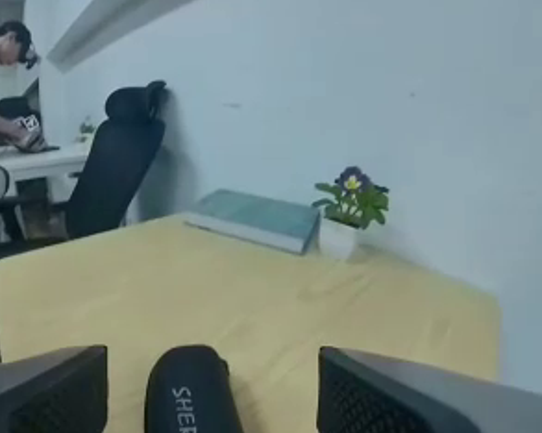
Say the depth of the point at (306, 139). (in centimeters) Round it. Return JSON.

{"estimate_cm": 62}

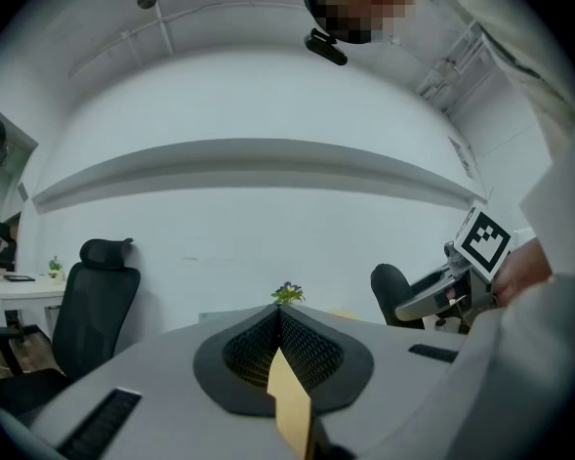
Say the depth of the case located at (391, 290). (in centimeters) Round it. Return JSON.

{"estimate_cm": 19}

